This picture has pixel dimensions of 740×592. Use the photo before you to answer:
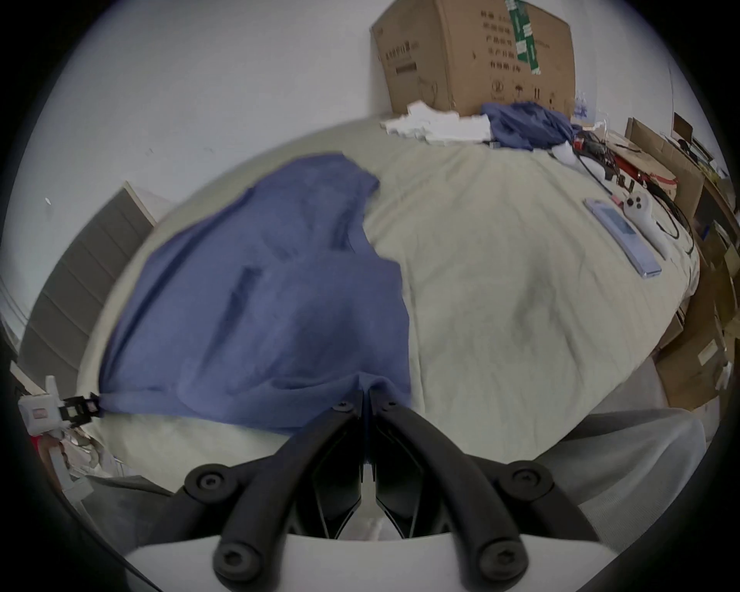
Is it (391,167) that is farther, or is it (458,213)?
(391,167)

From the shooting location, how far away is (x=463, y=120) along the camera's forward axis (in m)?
0.379

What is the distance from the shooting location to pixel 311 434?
0.066m

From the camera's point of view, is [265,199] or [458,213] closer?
[458,213]

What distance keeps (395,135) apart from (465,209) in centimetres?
41.0

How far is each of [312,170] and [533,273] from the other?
0.383 m

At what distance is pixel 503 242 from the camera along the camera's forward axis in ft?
0.636

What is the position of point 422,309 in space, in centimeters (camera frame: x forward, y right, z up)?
(16.9, 4.1, -1.0)

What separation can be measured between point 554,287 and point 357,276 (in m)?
0.182

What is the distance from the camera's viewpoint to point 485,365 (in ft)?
0.438

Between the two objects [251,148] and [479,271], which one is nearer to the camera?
[479,271]

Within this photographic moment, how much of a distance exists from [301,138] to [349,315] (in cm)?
91.0

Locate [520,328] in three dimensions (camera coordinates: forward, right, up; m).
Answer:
(0.142, 0.116, -0.024)

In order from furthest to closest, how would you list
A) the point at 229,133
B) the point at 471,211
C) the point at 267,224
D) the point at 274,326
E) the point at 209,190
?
1. the point at 229,133
2. the point at 209,190
3. the point at 267,224
4. the point at 471,211
5. the point at 274,326

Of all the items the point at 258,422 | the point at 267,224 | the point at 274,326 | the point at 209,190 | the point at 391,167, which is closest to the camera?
the point at 258,422

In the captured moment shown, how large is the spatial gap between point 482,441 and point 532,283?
13.8cm

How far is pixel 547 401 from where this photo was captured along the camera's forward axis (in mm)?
107

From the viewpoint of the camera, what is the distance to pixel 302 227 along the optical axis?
0.262 m

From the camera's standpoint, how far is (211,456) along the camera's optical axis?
0.119 metres

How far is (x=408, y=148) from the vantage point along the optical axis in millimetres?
392

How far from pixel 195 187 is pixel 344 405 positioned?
1.374 meters

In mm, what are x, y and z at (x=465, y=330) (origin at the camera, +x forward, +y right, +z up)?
(152, 71, -25)

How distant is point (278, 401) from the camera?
131mm
